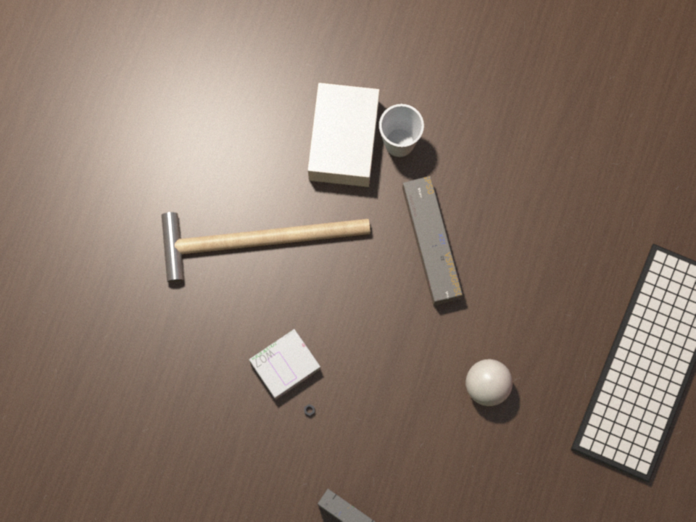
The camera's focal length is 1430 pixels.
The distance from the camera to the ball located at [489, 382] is 7 feet.
